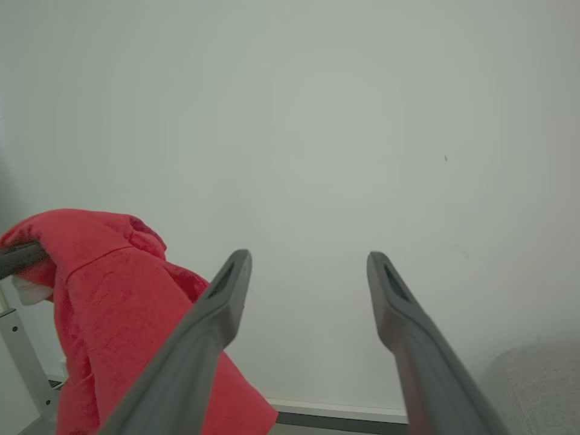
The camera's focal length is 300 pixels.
Operator: Tell me the distance from the viewpoint to the point at 266,69.
[a] 184.9 inches
[b] 21.4 inches
[c] 43.9 inches
[d] 90.1 inches
Robot: b
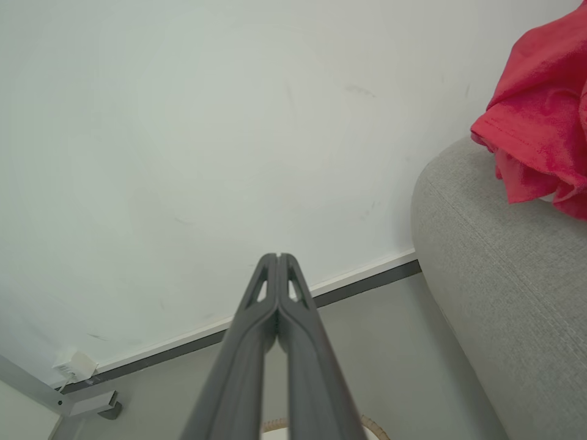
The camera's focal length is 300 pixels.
Operator: Tell me the distance from the viewpoint to the point at 389,260.
[a] 42.2 inches
[b] 101.1 inches
[c] 27.3 inches
[d] 65.3 inches
Robot: c
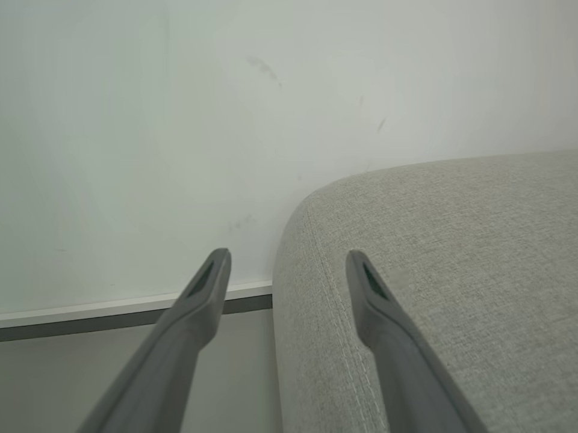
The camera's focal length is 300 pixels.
Operator: Tell me the distance from the viewpoint to the point at 368,304.
[a] 1.7 inches
[b] 3.1 inches
[c] 0.5 inches
[d] 1.0 inches
Robot: b
